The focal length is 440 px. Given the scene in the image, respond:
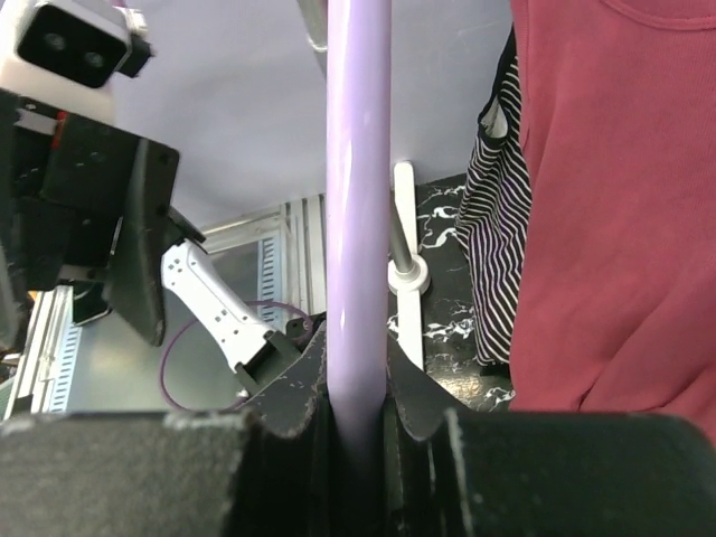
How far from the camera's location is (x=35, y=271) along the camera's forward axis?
237 mm

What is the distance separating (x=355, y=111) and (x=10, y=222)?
7.46 inches

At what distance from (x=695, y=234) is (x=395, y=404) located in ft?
0.844

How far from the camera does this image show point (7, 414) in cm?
71.0

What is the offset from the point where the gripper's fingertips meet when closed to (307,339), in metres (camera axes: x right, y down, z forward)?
(-0.072, 0.069, 0.436)

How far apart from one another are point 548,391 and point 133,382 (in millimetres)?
588

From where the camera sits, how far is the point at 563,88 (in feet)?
0.985

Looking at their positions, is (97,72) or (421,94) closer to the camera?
(97,72)

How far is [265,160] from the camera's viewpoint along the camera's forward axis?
64.0 cm

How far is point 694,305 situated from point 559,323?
5.85 inches

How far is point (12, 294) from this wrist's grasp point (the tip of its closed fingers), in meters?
0.143

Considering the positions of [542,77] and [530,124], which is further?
[530,124]

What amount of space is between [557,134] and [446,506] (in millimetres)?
338

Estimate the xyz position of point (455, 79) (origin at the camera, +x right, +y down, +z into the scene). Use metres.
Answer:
(0.115, -0.239, 0.538)

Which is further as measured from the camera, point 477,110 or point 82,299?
point 82,299

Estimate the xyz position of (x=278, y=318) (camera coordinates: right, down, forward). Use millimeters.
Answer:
(-123, 66, 641)

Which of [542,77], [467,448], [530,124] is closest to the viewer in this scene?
[467,448]

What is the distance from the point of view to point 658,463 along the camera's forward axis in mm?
31

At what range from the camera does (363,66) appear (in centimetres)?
7.5

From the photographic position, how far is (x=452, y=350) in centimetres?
55.1

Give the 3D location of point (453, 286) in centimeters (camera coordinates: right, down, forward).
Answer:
(12.2, 1.8, 58.7)

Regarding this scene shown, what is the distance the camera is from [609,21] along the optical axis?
0.246 meters

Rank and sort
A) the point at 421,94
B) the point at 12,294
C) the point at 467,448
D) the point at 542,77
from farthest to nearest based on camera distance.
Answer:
the point at 421,94 > the point at 542,77 > the point at 12,294 > the point at 467,448

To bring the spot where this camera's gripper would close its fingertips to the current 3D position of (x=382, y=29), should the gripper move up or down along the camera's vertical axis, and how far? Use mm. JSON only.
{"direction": "up", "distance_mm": 62}

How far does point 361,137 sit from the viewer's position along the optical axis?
0.251 feet

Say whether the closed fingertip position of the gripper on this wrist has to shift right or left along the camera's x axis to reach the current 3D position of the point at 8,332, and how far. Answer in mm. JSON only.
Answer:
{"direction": "left", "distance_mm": 138}

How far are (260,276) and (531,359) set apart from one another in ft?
1.367
